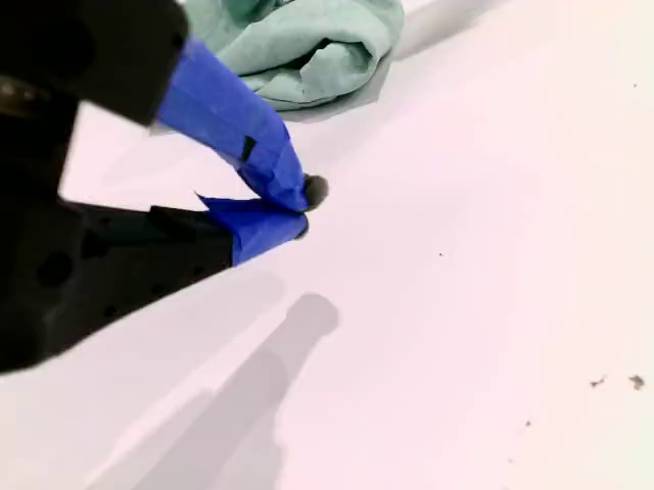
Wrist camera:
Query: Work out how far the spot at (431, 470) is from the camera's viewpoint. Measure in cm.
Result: 9.5 centimetres
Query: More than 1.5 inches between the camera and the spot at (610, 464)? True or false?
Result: true
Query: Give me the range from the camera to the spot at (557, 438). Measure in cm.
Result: 9.2 centimetres
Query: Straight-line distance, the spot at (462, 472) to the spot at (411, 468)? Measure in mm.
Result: 11 millimetres
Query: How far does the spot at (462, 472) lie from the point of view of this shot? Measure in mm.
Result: 93 millimetres
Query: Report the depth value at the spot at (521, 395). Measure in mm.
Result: 101 millimetres
